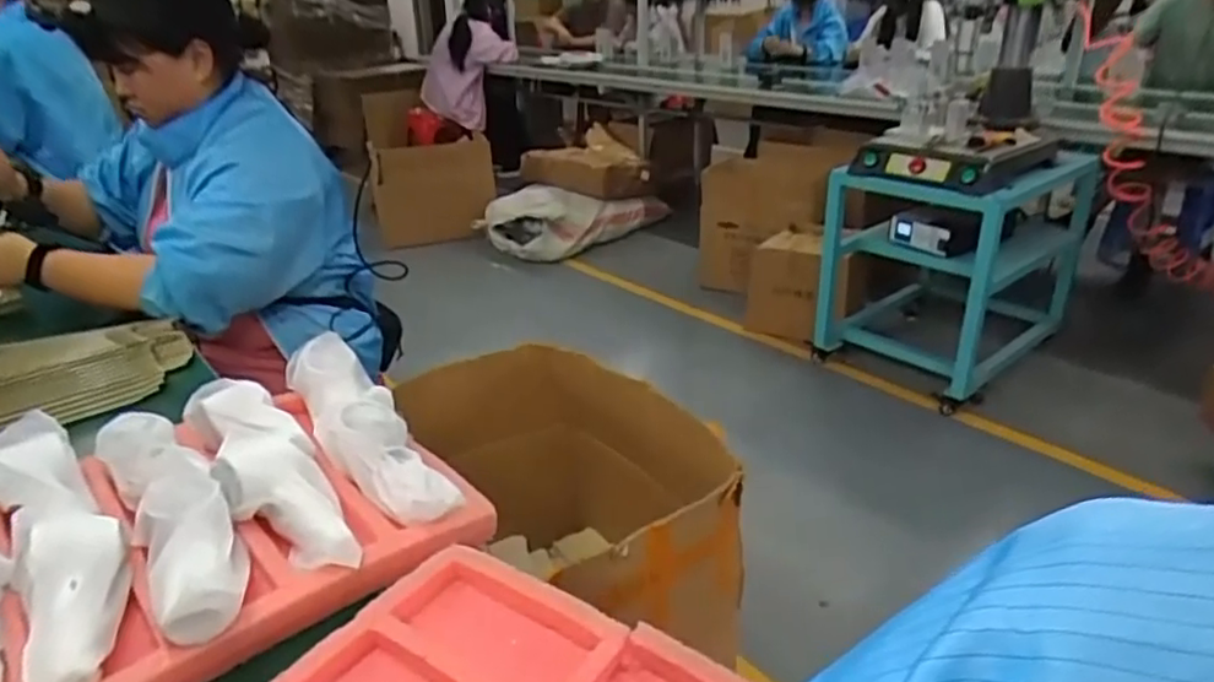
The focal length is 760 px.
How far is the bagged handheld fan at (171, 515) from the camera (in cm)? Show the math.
Edge pixels: (129, 412), (211, 640)
Physical size: about 19.6 cm
Size in the image = sqrt((211 - 129)^2 + (640 - 412)^2) = 242 px
Depth = focal length * physical size / size in the image = 760 * 19.6 / 242 = 61.6 cm
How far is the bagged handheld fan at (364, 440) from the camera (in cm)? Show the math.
Edge pixels: (303, 346), (428, 522)
Physical size: about 20.7 cm
Size in the image = sqrt((428 - 303)^2 + (522 - 346)^2) = 216 px
Depth = focal length * physical size / size in the image = 760 * 20.7 / 216 = 72.8 cm
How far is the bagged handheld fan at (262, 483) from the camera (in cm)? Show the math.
Edge pixels: (222, 379), (317, 568)
Physical size: about 18.6 cm
Size in the image = sqrt((317 - 222)^2 + (568 - 379)^2) = 212 px
Depth = focal length * physical size / size in the image = 760 * 18.6 / 212 = 66.7 cm
